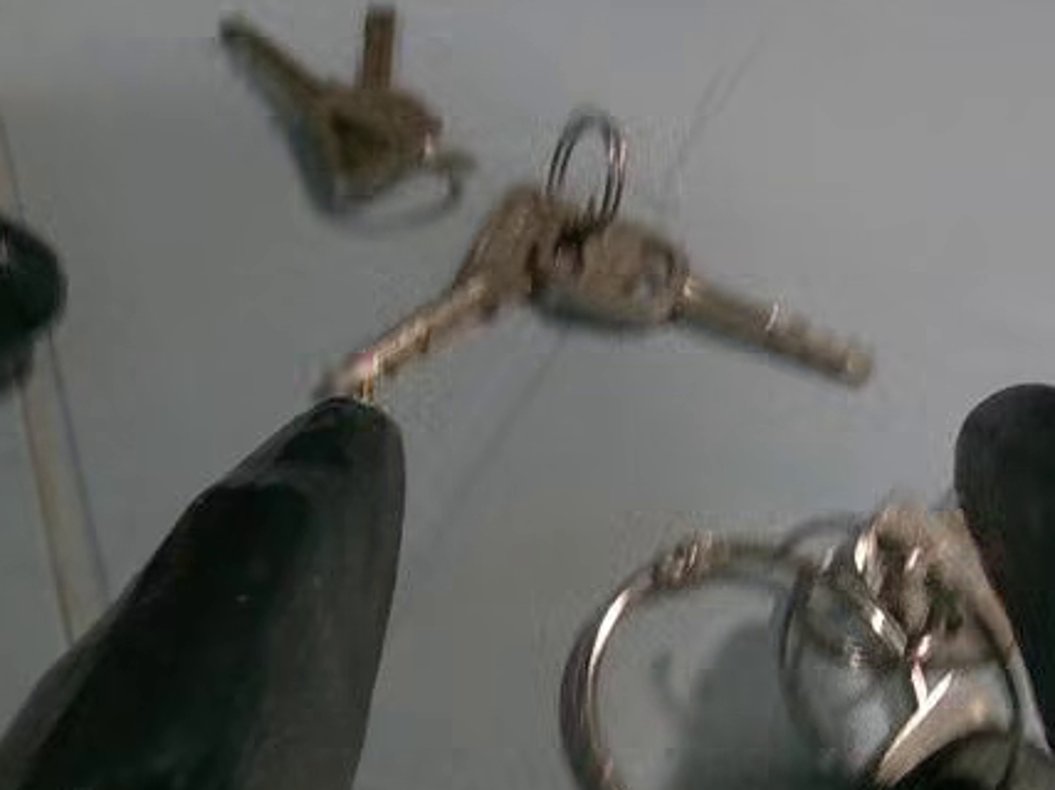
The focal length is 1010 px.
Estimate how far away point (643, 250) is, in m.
0.16
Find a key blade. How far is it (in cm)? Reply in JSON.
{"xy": [762, 324], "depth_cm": 15.4}
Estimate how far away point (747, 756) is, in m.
0.11
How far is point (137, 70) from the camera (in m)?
0.17
